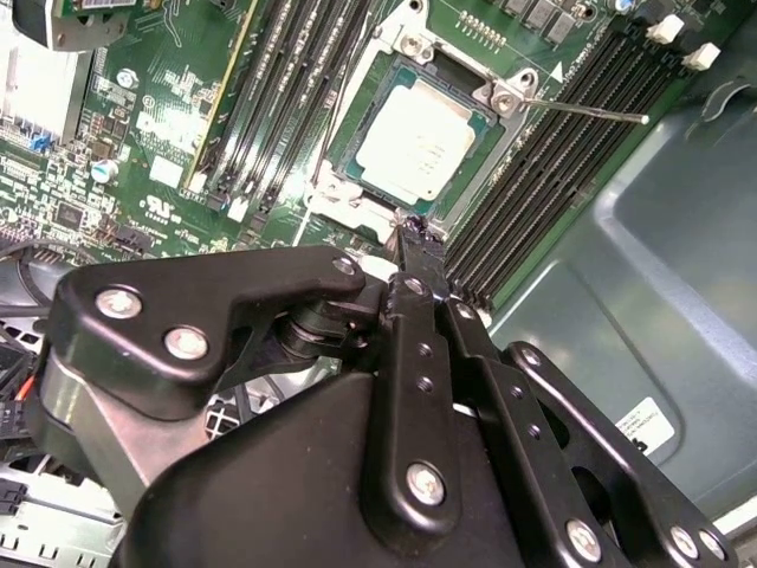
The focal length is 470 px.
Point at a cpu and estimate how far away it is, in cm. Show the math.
Position in the image: (416, 141)
Endpoints: (390, 194), (443, 93)
Size in the image = √((443 − 390)² + (194 − 93)²) = 114 px
True size ≈ 4.9 cm
Depth = focal length × true size ÷ size in the image = 470 × 4.9 ÷ 114 = 20.2 cm
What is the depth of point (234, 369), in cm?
9.6
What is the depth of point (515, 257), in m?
0.241
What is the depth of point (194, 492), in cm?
5.4
